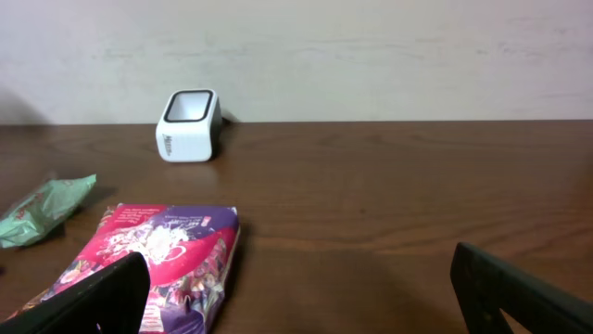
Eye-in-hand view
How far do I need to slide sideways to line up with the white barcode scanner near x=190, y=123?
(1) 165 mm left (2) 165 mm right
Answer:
1
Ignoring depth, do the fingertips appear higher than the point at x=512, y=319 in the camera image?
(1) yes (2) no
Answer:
1
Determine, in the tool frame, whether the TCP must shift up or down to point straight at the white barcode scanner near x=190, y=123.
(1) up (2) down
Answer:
2
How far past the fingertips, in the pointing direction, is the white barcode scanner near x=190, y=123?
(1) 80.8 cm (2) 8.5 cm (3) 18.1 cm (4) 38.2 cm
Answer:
4
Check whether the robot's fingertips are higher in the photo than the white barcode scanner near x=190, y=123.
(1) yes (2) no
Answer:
2
